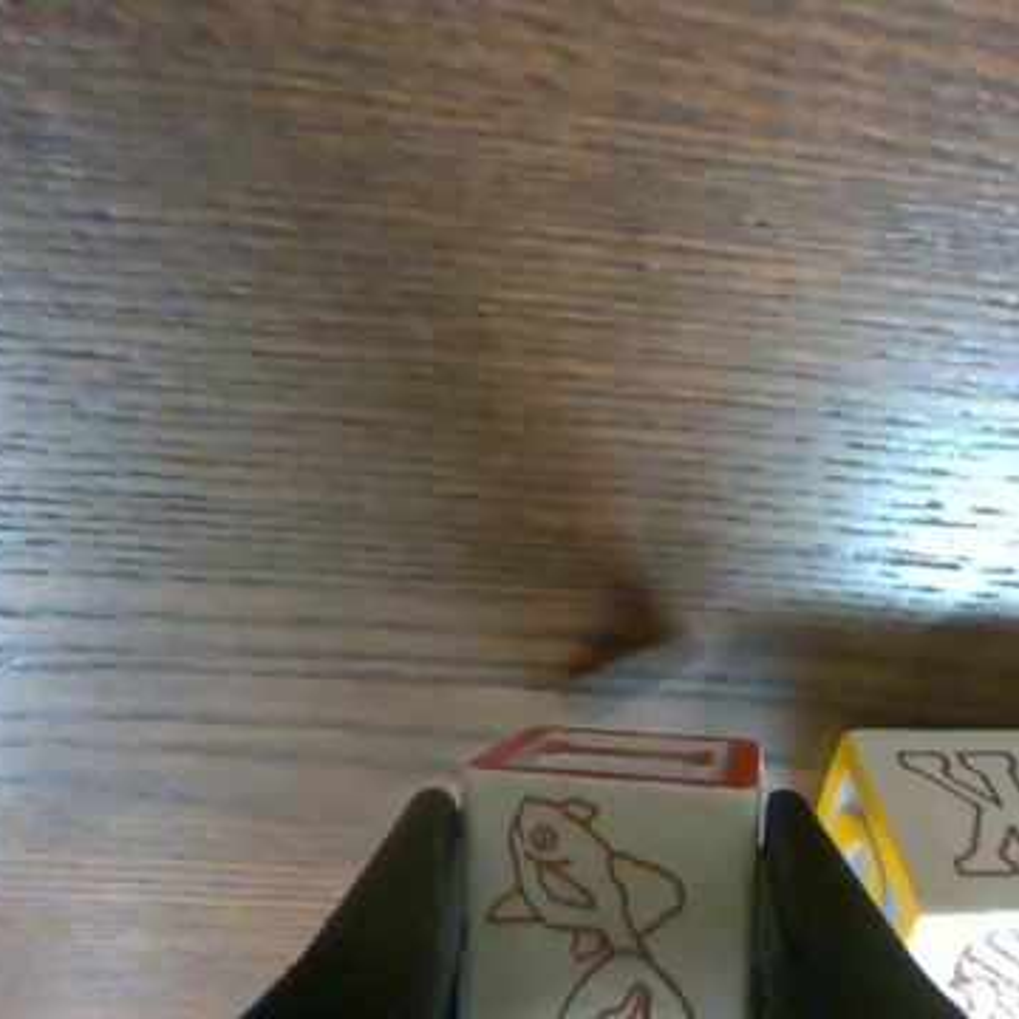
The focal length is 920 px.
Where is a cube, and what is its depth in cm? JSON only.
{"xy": [609, 816], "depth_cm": 8.6}
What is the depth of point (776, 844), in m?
0.082
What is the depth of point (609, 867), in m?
0.086
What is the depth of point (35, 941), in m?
0.139
